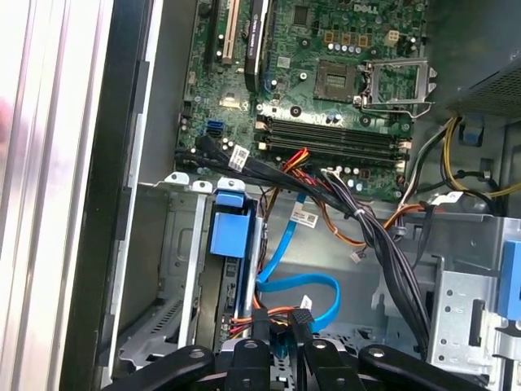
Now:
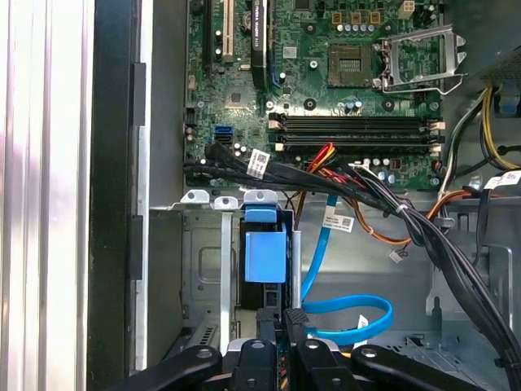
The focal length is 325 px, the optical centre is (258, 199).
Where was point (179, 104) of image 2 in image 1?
[178, 97]
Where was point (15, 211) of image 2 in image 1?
[15, 174]
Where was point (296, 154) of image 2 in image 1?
[277, 154]
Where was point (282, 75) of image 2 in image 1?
[274, 82]
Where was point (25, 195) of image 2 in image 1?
[27, 161]
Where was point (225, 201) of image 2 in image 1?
[202, 185]
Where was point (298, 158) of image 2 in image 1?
[278, 158]
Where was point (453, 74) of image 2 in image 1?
[423, 101]
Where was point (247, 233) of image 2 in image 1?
[217, 213]
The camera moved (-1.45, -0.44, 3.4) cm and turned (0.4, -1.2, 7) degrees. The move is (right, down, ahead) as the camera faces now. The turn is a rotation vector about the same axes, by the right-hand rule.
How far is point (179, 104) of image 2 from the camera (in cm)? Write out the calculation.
Match in image 1: (178, 97)
Lens distortion: small
With the camera's turn undone = (178, 97) rotated by (-0.4, 1.2, -7) degrees = (174, 110)
Shift in y = 110 - 104 = 6 px, too small to triangulate
Depth by eye ~ 28.8 cm
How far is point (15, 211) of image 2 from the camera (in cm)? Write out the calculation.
Match in image 1: (15, 174)
Lens distortion: small
With the camera's turn undone = (15, 174) rotated by (-0.4, 1.2, -7) degrees = (24, 206)
Shift in x = 24 - 15 = 9 px, too small to triangulate
Depth by eye ~ 33.7 cm
